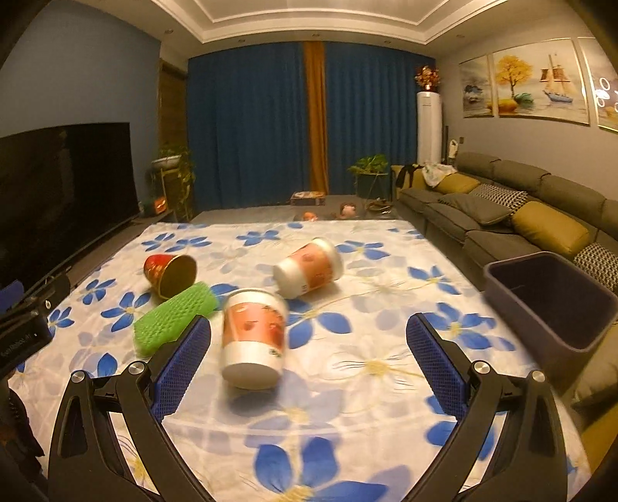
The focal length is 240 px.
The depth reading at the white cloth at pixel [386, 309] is 29 centimeters.
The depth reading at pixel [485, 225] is 131 centimeters.
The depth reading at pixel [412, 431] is 14 centimeters.
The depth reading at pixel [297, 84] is 261 centimeters.
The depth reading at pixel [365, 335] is 25 centimeters.
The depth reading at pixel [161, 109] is 207 centimeters.
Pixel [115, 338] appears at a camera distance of 23 centimeters.
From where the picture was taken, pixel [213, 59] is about 236 centimeters away.
